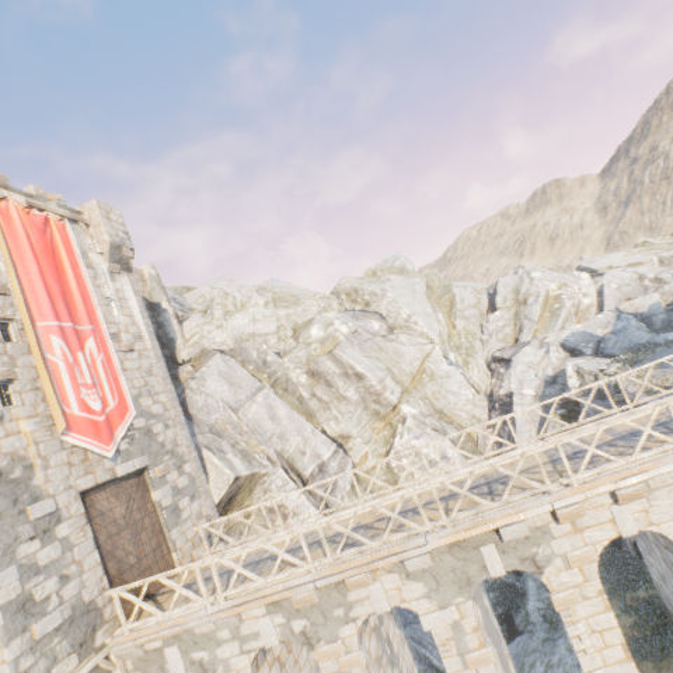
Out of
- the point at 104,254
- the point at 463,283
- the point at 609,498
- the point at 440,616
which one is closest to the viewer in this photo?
the point at 609,498

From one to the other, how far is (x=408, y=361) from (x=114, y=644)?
2073cm

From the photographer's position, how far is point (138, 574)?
48.3 ft

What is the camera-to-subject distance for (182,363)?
25871 millimetres

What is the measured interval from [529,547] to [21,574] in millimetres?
12101

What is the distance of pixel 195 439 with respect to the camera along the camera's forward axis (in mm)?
21543

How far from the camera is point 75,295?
16.5 m

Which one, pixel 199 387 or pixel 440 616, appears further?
pixel 199 387

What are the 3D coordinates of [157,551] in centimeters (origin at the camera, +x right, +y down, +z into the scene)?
(-598, 729, 1579)

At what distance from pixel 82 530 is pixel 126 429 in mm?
3793

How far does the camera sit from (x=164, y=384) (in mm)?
19258

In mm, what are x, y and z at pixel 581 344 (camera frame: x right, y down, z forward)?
(14674, 470, 25727)

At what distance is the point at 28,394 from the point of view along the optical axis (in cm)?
1346

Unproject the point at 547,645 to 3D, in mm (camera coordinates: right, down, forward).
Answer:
(7599, 11073, 15615)

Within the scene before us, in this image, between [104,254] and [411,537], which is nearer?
[411,537]

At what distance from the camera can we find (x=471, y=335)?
31423mm

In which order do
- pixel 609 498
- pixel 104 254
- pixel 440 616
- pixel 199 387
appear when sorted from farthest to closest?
pixel 199 387
pixel 104 254
pixel 440 616
pixel 609 498

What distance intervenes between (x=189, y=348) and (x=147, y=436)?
9878 millimetres

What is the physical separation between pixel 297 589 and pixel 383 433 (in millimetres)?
15809

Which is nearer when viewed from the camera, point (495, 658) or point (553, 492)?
point (553, 492)

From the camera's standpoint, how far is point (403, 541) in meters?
10.8

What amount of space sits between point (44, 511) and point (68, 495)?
91 cm

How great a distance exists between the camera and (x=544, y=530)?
10150mm
